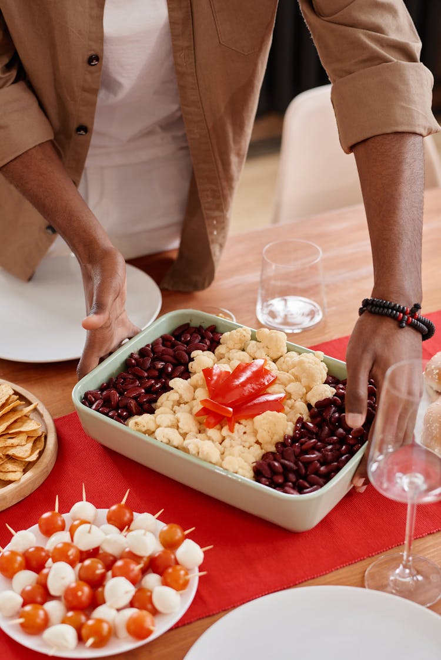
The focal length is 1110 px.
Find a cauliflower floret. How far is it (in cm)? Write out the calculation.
Pixel: (270, 428)
Opposite edges: (264, 451), (274, 411)
Apparent size = √((274 − 264)² + (451 − 411)²) = 41 px
Real size ≈ 3.7 cm
Distance = focal length × real size / apparent size = 1110 × 3.7 / 41 = 100.2 cm
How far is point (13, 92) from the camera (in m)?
1.23
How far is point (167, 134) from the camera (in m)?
1.41
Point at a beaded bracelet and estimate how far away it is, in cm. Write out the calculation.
Pixel: (399, 315)
Opposite edges: (363, 301), (434, 328)
Apparent size = √((434 − 363)² + (328 − 301)²) = 76 px
Real size ≈ 7.2 cm
Distance = focal length × real size / apparent size = 1110 × 7.2 / 76 = 105.2 cm
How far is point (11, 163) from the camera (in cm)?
123.9
